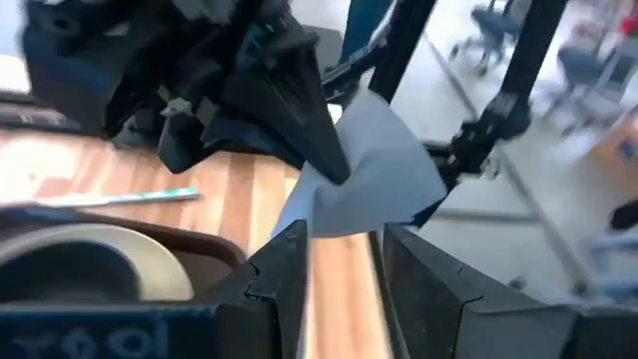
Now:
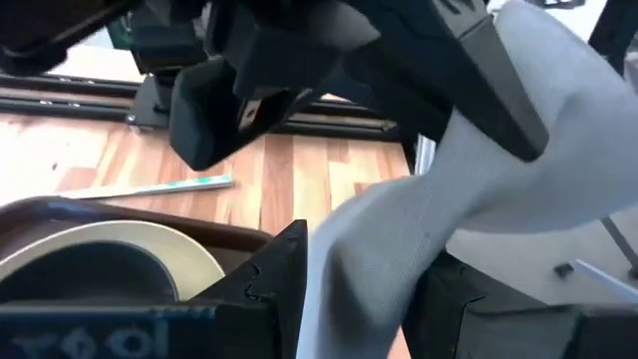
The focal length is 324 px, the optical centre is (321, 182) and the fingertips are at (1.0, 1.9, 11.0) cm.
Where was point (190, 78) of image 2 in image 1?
[173, 123]
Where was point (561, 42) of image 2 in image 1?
[377, 120]
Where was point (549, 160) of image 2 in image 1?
[355, 185]
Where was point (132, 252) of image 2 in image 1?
[104, 252]
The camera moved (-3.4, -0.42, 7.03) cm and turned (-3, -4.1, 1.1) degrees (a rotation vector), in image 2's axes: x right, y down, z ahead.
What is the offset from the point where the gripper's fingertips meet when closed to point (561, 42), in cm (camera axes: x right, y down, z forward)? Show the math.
Same point in image 1: (377, 120)
Lens distortion: small
Corrected for the turn = (377, 120) rotated by (3, 4.1, -1.1) degrees = (401, 100)
Shift in x = 401 − 561 = -160 px
Pixels from centre = 401 − 321 = 80 px
Depth = (focal length × move right − pixels from centre × move ahead) / shift = (324 × (-3.4) − 80 × 7.03) / (-160) = (-1101.6 − 562.4) / (-160) = -1664 / (-160) = 10.4 cm
Right of the camera = (x − centre x) × depth / focal length = (561 − 321) × 10.4 / 324 = 7.7 cm
Down from the camera = (y − centre y) × depth / focal length = (42 − 182) × 10.4 / 324 = -4.5 cm
Offset = (right, down, depth) − fingertips = (7.7, -4.5, 10.4) − (1.0, 1.9, 11.0) = (6.7, -6.4, -0.6) cm
Is that point where the fingertips would close? no
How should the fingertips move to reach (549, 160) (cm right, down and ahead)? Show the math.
Same point in image 1: (355, 185)
Lens distortion: small
Corrected for the turn = (355, 185) rotated by (3, 4.1, -1.1) degrees = (379, 167)
Shift in x = 379 − 549 = -170 px
Pixels from centre = 379 − 321 = 58 px
Depth = (focal length × move right − pixels from centre × move ahead) / shift = (324 × (-3.4) − 58 × 7.03) / (-170) = (-1101.6 − 407.74) / (-170) = -1509.34 / (-170) = 8.9 cm
Right of the camera = (x − centre x) × depth / focal length = (549 − 321) × 8.9 / 324 = 6.3 cm
Down from the camera = (y − centre y) × depth / focal length = (160 − 182) × 8.9 / 324 = -0.6 cm
Offset = (right, down, depth) − fingertips = (6.3, -0.6, 8.9) − (1.0, 1.9, 11.0) = (5.3, -2.5, -2.1) cm
Is that point where the fingertips would close? no
